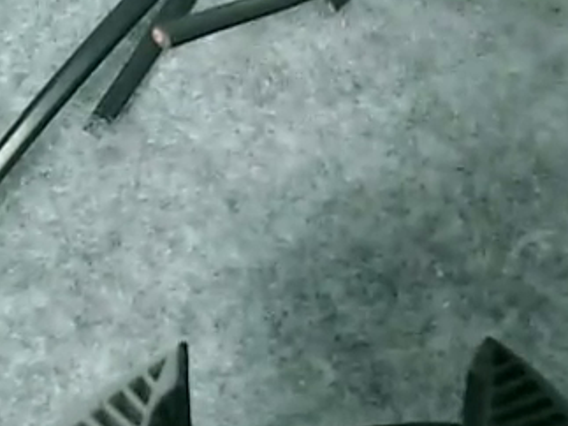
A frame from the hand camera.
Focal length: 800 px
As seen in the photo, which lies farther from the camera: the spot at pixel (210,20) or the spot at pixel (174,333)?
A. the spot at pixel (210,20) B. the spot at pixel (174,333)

B

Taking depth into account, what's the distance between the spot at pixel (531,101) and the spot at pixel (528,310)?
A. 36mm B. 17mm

A

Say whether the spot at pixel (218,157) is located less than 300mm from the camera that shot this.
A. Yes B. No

A

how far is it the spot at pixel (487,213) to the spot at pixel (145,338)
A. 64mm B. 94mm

A

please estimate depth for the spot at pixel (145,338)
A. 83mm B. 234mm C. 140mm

C

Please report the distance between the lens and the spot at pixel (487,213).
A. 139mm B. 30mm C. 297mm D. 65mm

A

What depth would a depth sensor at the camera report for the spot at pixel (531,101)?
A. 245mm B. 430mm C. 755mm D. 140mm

D

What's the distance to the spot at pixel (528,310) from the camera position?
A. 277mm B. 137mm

B

